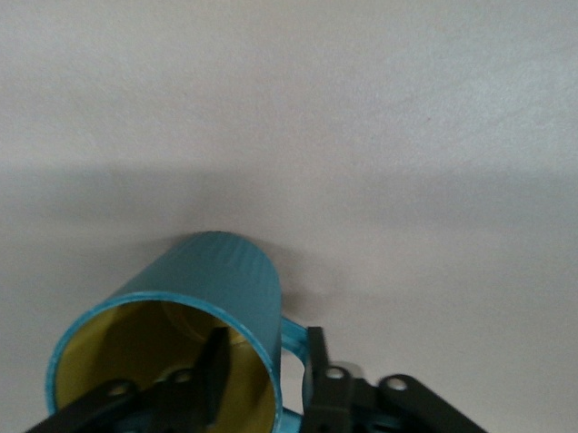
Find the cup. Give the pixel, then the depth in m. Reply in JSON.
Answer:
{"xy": [193, 316], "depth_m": 0.209}

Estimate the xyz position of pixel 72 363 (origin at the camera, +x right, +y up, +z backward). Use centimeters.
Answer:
(-8.1, -5.5, -13.0)

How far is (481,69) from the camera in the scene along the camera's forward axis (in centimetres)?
19.0

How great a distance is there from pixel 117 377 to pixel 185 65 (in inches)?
6.14

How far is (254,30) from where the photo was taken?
183 mm

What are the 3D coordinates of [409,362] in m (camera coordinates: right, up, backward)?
(0.077, -0.094, -0.224)

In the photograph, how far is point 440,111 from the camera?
19.4 cm

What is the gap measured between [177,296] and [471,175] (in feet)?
0.563

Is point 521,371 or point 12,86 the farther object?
point 521,371

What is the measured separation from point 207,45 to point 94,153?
3.42 inches

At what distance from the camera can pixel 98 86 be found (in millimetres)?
190

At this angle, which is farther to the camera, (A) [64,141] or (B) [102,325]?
(A) [64,141]

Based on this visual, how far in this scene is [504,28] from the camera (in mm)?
186

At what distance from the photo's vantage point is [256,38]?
18.4 centimetres

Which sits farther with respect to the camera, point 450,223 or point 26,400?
point 26,400

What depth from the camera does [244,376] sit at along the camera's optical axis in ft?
0.566

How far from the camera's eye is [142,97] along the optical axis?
190 mm

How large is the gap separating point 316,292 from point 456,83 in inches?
5.61
